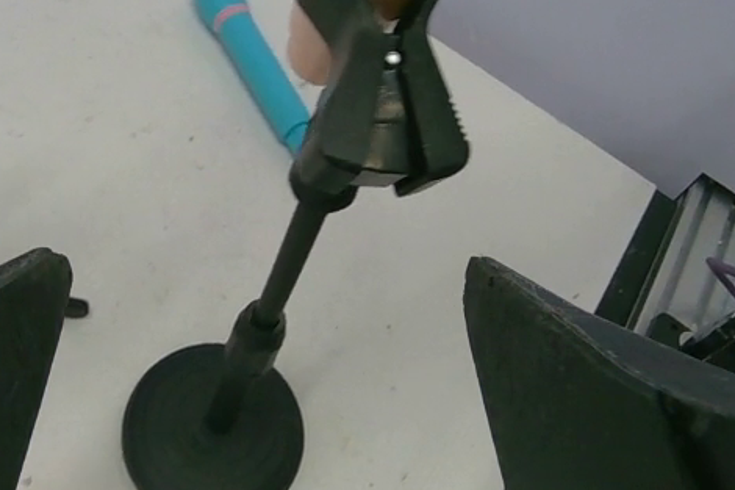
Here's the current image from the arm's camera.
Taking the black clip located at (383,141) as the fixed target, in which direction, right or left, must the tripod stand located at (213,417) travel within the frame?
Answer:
Right.
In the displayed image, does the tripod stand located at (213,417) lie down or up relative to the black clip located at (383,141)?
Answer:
Down.
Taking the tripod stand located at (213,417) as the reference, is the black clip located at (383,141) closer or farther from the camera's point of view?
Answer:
Closer.
